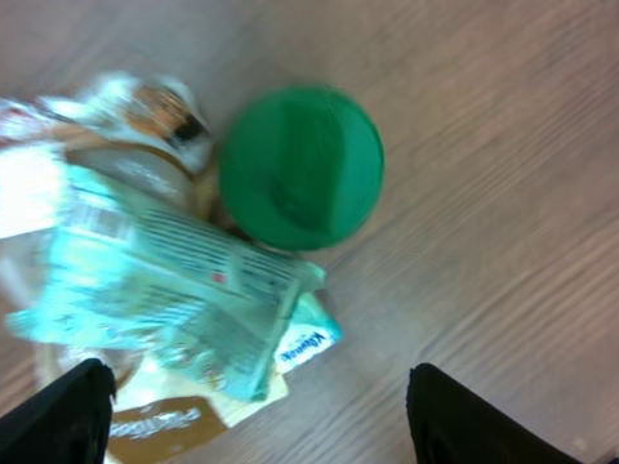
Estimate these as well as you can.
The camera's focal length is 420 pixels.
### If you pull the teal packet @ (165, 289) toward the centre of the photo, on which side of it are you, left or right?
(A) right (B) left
A

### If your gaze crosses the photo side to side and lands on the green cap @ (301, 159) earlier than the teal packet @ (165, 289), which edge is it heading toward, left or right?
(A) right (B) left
B

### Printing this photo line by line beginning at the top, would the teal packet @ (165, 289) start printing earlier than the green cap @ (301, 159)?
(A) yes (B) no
B

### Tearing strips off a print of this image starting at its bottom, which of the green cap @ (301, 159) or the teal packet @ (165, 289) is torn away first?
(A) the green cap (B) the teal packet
B

